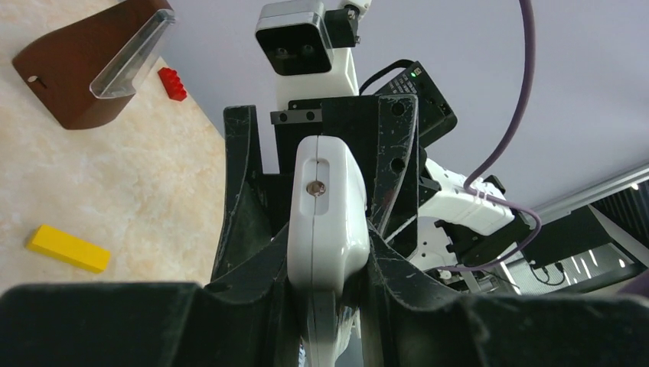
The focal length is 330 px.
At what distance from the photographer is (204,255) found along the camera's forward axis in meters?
0.539

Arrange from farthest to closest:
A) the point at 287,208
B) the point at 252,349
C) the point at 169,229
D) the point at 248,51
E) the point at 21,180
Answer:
the point at 248,51 > the point at 169,229 > the point at 21,180 > the point at 287,208 > the point at 252,349

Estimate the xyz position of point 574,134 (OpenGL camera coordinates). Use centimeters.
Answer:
(55.3, 11.0, -74.0)

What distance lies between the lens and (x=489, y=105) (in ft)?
2.398

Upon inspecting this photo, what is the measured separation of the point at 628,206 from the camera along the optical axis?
3463 mm

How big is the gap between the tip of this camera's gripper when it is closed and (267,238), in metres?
0.100

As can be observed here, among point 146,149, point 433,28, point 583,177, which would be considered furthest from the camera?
point 583,177

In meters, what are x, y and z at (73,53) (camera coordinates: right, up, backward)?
(-0.311, 0.159, -0.397)

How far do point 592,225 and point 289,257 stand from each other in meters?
1.067

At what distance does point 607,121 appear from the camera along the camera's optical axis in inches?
28.40

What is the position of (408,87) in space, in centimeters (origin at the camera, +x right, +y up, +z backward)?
(6.4, 7.9, -27.2)

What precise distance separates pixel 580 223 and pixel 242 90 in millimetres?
945

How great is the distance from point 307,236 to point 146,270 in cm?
43.7

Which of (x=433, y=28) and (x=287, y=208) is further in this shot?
(x=433, y=28)

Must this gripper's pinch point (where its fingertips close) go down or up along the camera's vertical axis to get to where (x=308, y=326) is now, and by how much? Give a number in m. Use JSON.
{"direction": "down", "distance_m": 0.021}

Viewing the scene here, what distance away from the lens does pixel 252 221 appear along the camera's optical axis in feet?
0.705

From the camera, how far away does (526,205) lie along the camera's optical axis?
82.1 centimetres

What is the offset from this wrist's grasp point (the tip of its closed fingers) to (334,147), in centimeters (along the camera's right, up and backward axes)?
(0.1, 3.0, 5.1)

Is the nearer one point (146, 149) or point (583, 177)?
point (146, 149)

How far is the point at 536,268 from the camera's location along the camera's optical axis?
3.073ft

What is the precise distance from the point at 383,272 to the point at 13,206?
427mm

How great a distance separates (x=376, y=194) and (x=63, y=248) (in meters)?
0.358

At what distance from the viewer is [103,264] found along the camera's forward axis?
0.377 meters

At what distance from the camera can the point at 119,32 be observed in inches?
15.36

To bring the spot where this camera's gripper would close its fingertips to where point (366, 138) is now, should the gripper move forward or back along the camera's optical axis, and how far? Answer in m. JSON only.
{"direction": "forward", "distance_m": 0.059}

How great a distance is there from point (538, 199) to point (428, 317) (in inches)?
36.15
